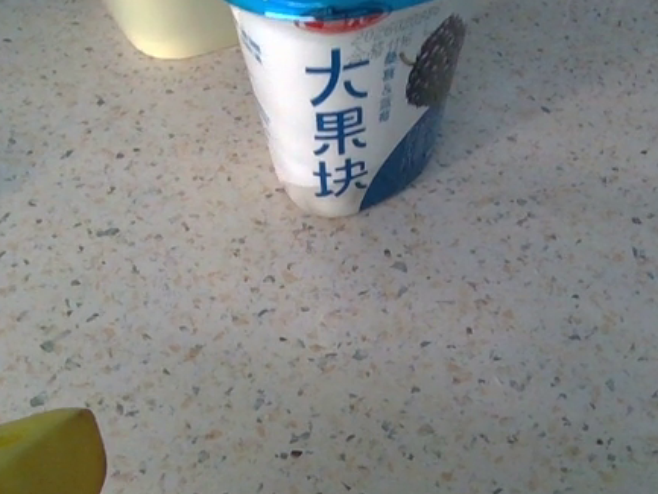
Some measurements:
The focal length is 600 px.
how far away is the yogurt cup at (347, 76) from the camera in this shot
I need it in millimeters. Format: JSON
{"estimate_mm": 157}
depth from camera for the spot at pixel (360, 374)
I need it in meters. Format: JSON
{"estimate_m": 0.177}
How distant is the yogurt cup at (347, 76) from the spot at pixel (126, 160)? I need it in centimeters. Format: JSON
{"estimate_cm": 11.5}
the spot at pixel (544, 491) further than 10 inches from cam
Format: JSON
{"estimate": false}
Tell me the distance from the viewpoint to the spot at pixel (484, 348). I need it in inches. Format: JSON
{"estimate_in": 7.1}
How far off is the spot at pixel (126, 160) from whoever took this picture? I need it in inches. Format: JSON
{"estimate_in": 9.3}
